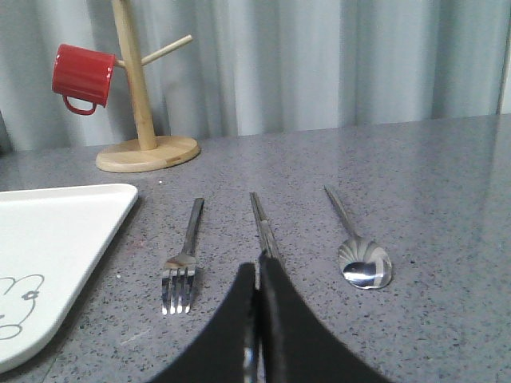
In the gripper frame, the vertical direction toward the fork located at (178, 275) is down.
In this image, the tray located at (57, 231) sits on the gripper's left.
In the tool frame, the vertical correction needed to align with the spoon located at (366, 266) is 8.9cm down.
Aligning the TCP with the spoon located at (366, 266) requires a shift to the right.
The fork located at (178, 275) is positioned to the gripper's left.
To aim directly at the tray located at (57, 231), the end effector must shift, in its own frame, down.
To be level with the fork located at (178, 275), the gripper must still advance 14.6cm.
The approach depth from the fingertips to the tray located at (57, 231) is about 24.0cm.
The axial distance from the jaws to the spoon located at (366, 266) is 15.3cm.
